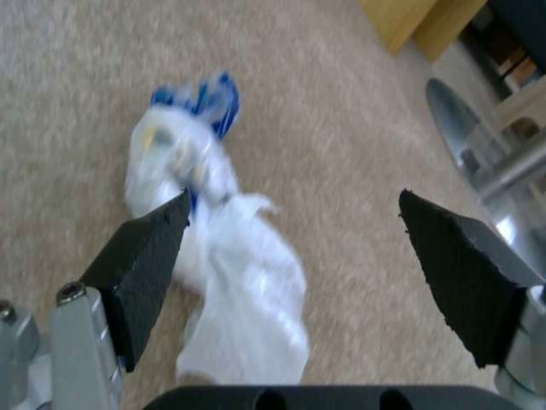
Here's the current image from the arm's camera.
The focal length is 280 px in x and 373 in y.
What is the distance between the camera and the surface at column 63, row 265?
13.2 centimetres
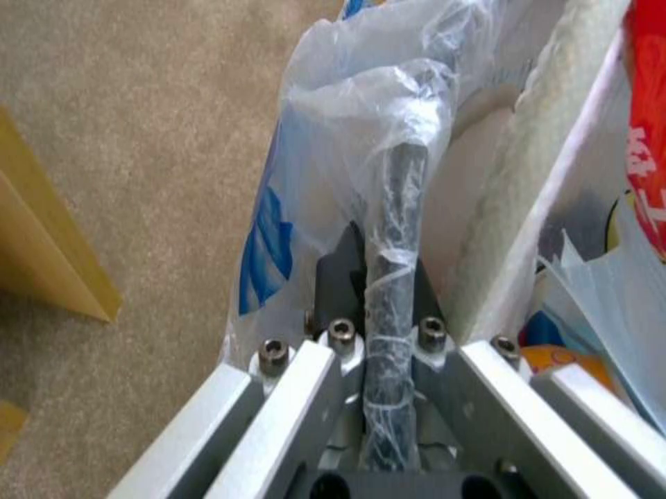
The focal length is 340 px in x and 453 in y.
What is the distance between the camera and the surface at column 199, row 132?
55.0 centimetres
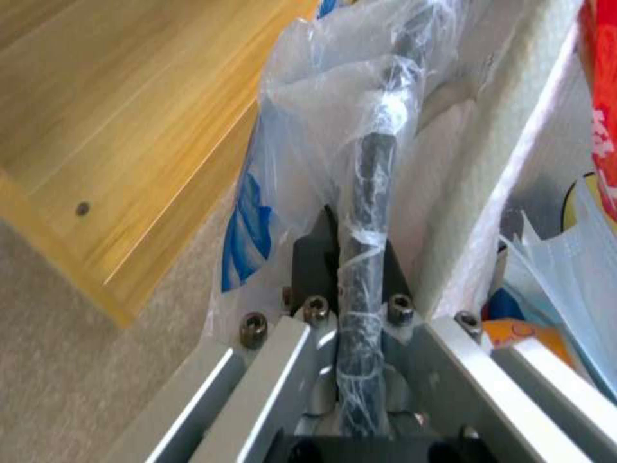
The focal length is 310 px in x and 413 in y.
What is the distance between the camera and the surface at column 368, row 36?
11.5 centimetres
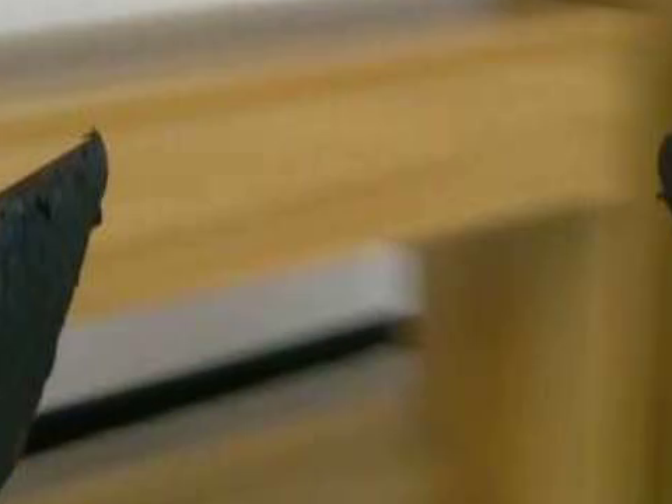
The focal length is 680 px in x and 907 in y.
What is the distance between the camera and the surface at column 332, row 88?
38.1 centimetres
